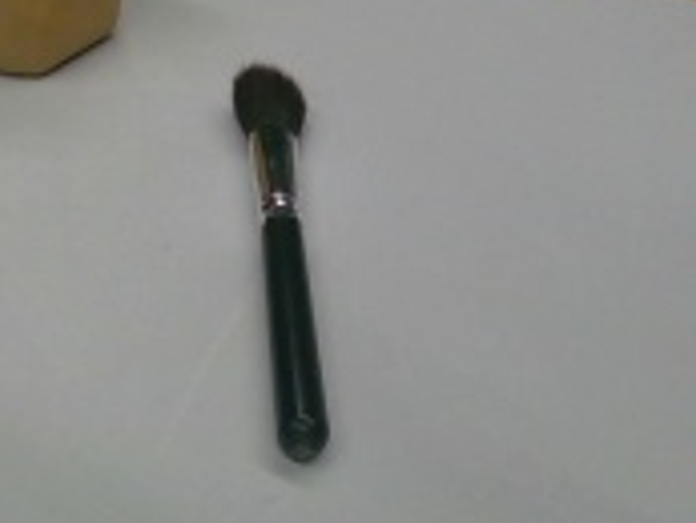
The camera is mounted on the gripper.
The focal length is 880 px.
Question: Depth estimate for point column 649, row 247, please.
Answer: 26.3 centimeters

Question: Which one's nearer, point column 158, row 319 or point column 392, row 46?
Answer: point column 158, row 319

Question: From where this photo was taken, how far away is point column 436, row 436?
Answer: 20.6 centimeters

